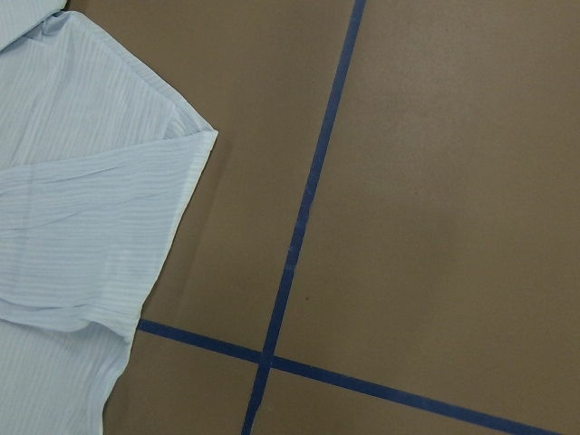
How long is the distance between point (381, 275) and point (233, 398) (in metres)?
0.159

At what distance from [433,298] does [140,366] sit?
0.252 meters

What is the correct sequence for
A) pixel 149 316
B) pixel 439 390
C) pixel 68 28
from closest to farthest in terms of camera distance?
pixel 439 390 → pixel 149 316 → pixel 68 28

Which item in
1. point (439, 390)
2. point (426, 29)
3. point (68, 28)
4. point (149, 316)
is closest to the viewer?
point (439, 390)

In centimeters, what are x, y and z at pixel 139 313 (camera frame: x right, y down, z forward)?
(-13.0, 8.3, 35.8)

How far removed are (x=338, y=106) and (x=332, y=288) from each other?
0.534 ft

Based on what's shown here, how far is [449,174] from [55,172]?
1.169 feet

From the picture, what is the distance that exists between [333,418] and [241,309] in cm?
11.5

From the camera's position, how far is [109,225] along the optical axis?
1.233 ft

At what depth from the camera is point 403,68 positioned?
14.98 inches

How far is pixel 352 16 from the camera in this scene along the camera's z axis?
1.289ft

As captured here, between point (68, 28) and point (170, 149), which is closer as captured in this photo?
point (170, 149)

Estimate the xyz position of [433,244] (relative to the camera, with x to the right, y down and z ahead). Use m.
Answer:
(0.120, 0.024, 0.353)

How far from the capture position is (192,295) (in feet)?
1.186

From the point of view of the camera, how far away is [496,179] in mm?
358

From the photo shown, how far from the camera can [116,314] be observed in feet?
1.139

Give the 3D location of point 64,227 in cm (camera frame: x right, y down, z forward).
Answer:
(-20.4, 1.1, 37.7)

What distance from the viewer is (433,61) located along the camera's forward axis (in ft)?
1.245

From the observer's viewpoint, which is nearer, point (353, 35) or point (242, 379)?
point (242, 379)

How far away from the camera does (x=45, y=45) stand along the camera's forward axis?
0.411m

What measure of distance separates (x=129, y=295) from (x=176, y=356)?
65 millimetres

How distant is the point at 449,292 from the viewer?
345 mm

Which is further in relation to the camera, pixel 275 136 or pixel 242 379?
pixel 275 136
